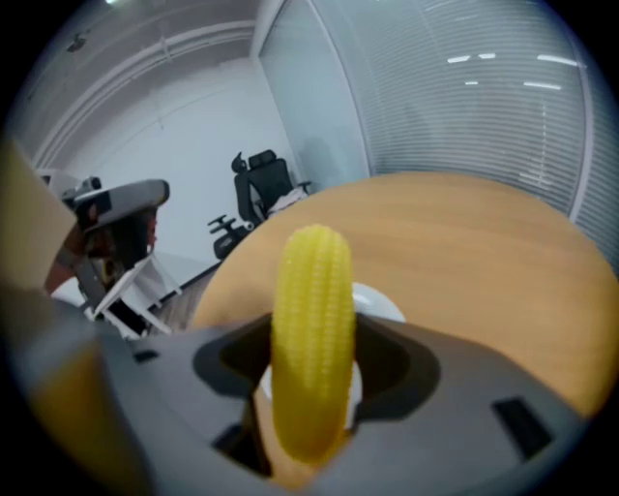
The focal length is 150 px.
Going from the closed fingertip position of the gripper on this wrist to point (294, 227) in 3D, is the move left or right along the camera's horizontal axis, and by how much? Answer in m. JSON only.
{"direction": "left", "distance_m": 0.046}

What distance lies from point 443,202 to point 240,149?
2.052 meters

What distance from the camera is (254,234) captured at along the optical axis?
1.499 ft

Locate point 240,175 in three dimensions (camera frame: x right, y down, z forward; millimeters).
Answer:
(-749, -704, 1336)

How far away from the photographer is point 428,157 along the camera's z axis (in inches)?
20.83

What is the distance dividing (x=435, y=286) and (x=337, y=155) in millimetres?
1214

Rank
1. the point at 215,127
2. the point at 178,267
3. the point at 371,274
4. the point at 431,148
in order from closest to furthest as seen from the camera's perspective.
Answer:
the point at 371,274
the point at 431,148
the point at 215,127
the point at 178,267

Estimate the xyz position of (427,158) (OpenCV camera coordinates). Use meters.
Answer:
(0.559, -0.415, 0.537)

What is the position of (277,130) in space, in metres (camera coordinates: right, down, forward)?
(-0.468, -1.488, 1.597)

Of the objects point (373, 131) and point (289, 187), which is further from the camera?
point (289, 187)

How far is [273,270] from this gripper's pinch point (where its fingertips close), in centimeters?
18.1

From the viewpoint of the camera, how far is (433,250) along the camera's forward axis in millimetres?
195

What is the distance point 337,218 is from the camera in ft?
1.255

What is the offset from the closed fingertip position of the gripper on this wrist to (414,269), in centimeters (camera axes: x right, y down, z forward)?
(15.1, -1.6, 7.5)

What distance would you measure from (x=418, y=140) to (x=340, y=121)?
22.44 inches

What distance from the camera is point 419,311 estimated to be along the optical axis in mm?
134

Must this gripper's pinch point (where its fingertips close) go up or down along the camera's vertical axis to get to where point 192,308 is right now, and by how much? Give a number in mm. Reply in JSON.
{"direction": "down", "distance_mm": 725}

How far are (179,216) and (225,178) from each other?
78.1cm

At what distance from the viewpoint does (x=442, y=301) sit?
0.130 metres

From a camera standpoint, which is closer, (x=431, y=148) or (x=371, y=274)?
(x=371, y=274)

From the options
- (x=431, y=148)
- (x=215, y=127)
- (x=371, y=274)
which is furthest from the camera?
(x=215, y=127)

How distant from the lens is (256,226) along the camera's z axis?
4.982 feet

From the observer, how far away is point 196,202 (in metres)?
1.522

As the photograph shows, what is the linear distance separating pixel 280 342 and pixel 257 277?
8.53 inches

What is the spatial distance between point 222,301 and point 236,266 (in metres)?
0.105

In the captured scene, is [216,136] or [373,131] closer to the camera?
[373,131]

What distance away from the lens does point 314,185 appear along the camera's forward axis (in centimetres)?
166.9
